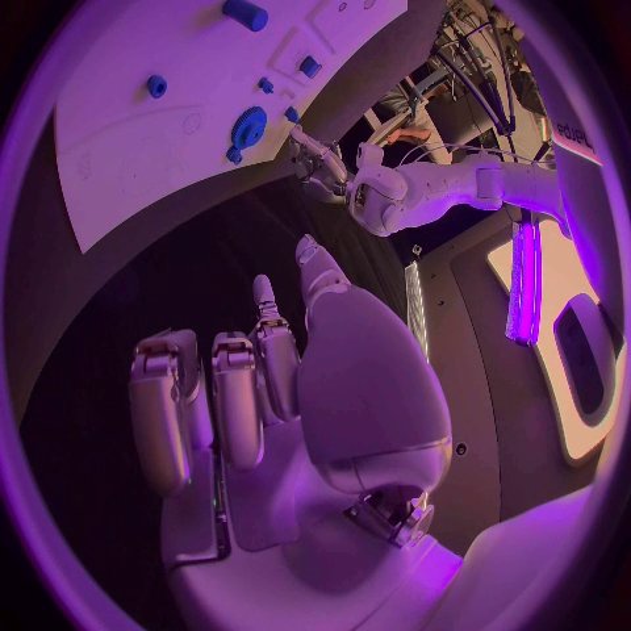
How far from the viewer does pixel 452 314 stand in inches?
60.48

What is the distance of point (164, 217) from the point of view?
0.712 feet

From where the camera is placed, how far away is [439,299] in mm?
1792

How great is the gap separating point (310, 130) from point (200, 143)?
34.0cm

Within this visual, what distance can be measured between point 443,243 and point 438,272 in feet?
2.000

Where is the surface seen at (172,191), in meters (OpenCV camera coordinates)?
(-0.196, -0.141, 0.185)

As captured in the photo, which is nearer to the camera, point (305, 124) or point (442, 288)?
point (305, 124)

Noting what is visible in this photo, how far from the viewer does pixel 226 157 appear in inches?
8.99

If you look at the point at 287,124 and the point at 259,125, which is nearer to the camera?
the point at 259,125

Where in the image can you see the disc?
(247,126)

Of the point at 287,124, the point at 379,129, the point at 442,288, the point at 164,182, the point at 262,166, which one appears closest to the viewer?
the point at 164,182

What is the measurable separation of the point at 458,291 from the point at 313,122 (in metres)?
2.135

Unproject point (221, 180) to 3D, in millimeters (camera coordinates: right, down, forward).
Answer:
(-175, -212, 287)

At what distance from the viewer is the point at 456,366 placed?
123.2cm

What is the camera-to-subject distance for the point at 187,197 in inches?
9.32

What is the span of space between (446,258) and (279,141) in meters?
2.677

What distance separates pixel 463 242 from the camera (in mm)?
1934

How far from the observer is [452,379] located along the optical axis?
1.201m
